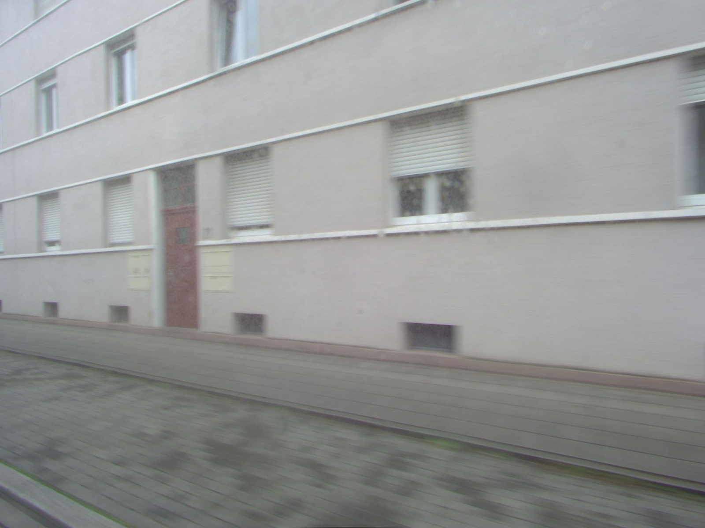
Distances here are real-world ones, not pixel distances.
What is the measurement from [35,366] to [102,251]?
403 cm

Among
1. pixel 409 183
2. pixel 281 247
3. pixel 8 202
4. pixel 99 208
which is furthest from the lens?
pixel 8 202

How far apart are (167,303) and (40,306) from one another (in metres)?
5.22

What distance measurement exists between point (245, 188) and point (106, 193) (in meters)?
4.39

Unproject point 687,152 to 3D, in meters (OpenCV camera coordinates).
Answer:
(3.43, -1.10, 4.49)

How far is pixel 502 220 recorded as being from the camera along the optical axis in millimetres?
5393

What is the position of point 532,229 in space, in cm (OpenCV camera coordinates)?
(216, -40, 521)

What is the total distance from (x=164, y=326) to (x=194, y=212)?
7.96ft

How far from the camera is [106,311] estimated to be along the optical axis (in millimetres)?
9943

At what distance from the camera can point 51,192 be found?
11.6 meters

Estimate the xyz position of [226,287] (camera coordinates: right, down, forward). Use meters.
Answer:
(-2.32, 0.41, 7.90)

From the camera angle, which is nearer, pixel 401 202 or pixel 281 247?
pixel 401 202

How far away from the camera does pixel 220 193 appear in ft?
26.3

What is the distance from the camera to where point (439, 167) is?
19.5 feet

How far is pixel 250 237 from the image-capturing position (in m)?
7.67

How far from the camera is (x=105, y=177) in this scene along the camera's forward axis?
32.6 feet

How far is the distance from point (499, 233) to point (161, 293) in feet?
23.0

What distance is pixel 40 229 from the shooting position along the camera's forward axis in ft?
38.4

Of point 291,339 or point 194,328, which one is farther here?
point 194,328

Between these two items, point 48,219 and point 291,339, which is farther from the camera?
point 48,219

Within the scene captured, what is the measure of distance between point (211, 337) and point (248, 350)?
116 cm

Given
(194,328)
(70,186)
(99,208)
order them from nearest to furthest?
(194,328), (99,208), (70,186)

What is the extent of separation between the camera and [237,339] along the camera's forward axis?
7.68 metres
